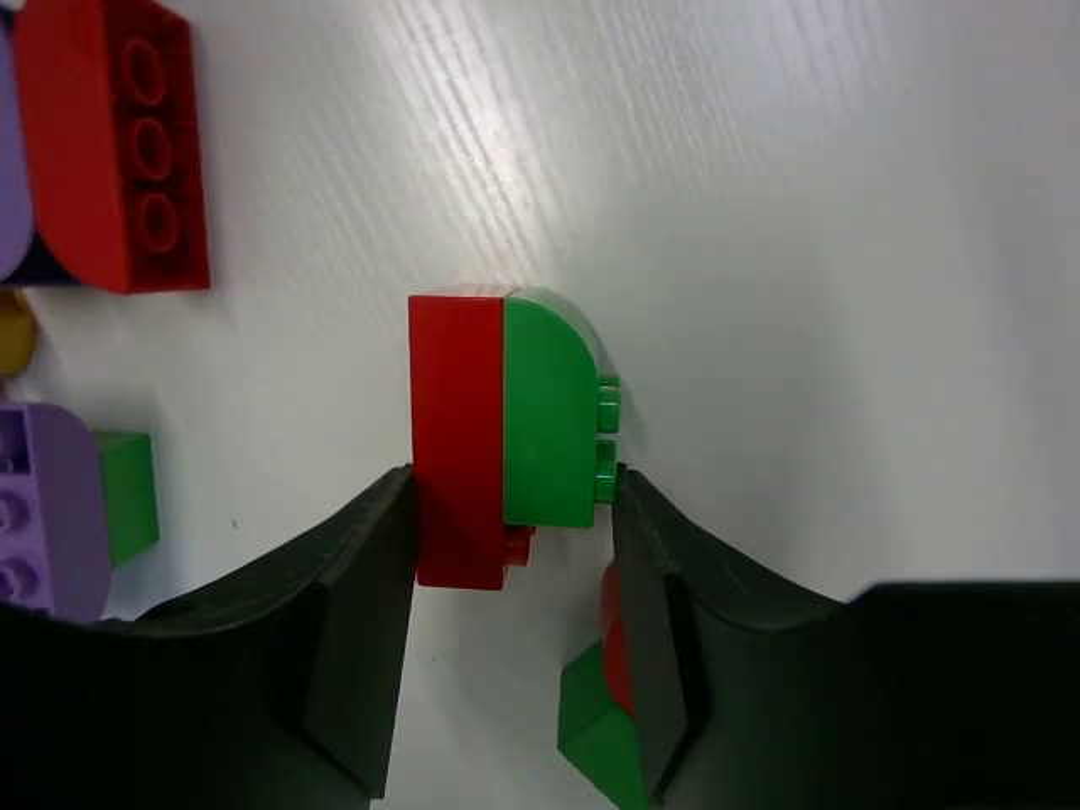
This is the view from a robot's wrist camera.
sensor-to-purple lego at (54, 530) distance	15 cm
the small green brick at (125, 454) major axis length	3 cm
depth to the small green brick at (125, 454)	17 cm
